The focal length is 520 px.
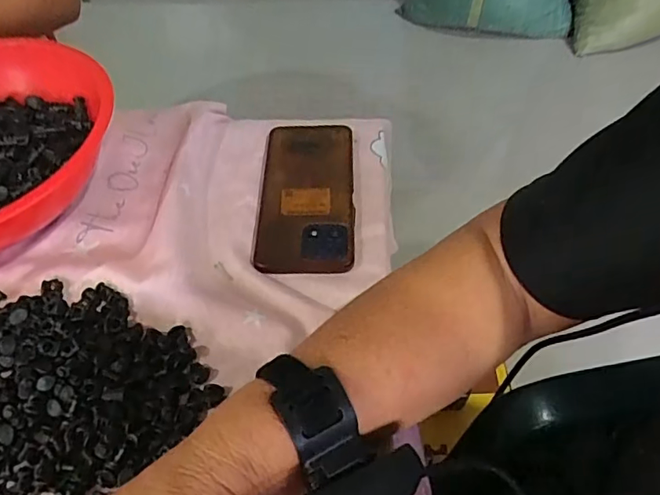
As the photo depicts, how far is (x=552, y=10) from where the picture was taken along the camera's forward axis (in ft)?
4.768

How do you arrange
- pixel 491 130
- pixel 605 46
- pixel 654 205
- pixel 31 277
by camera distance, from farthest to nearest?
pixel 491 130
pixel 605 46
pixel 31 277
pixel 654 205

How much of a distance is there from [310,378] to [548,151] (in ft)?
5.209

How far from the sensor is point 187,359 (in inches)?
13.48

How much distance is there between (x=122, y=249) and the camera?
16.10 inches

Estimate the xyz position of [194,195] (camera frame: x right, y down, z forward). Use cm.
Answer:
(-11.4, -4.3, 43.3)

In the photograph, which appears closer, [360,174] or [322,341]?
[322,341]

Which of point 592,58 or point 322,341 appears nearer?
point 322,341

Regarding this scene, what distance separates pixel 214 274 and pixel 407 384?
0.561 ft

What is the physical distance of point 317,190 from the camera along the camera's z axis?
43.4cm

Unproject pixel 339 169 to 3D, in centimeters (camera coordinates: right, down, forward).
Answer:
(0.7, -6.6, 45.0)

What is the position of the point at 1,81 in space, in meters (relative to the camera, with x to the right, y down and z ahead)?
(-0.296, -0.150, 0.463)

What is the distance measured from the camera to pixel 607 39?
1.434 meters

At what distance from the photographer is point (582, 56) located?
4.877 ft

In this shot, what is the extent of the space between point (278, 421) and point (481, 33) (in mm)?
1502

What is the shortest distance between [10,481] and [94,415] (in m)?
0.058

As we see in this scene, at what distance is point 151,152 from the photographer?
1.577 feet

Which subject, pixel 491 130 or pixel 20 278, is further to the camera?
pixel 491 130

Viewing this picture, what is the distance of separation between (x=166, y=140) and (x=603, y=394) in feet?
1.343

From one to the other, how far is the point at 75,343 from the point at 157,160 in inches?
7.87

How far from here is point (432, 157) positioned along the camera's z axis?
1686 millimetres

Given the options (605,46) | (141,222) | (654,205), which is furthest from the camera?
(605,46)

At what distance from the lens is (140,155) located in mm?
476
